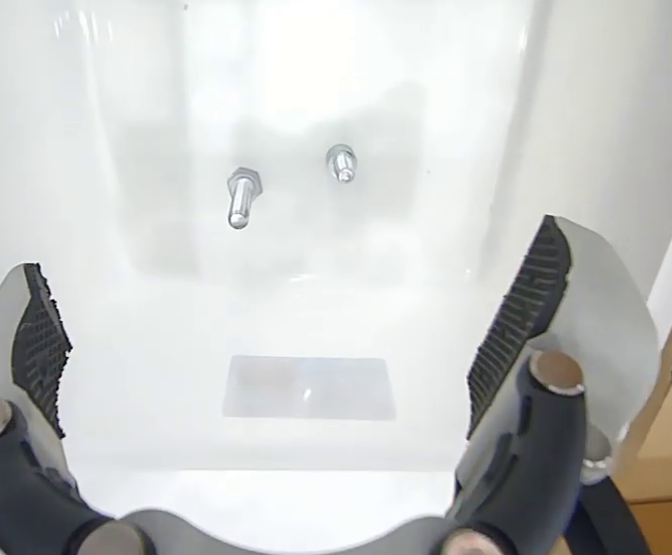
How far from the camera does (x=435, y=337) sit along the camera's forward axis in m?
0.26

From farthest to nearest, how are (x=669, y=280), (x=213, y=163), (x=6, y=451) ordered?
1. (x=213, y=163)
2. (x=669, y=280)
3. (x=6, y=451)

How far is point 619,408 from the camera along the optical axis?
88 mm

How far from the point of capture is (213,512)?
32.6 centimetres

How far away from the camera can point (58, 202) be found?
0.672 feet

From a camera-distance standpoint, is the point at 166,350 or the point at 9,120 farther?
the point at 166,350

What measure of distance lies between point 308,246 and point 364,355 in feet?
0.24

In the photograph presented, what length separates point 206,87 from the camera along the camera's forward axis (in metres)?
0.18

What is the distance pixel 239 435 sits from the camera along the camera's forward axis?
0.553 feet

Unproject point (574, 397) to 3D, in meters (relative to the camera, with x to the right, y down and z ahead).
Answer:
(0.038, 0.019, 0.082)

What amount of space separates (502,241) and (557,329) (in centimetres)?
14.8

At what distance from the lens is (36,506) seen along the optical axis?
6.6cm

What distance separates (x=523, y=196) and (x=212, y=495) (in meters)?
0.26

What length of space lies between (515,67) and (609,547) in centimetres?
16.8

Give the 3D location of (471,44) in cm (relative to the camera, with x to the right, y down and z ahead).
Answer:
(5.1, -8.9, 18.2)

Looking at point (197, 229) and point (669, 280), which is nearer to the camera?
point (669, 280)

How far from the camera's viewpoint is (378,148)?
20.2 cm

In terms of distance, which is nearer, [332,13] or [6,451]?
[6,451]

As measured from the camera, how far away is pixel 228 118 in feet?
0.63

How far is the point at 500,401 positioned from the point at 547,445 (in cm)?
1.2

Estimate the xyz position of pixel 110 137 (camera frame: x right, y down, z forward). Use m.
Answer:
(-0.096, -0.058, 0.191)

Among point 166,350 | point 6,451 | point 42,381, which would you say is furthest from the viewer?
point 166,350

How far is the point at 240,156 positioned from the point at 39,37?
0.09m
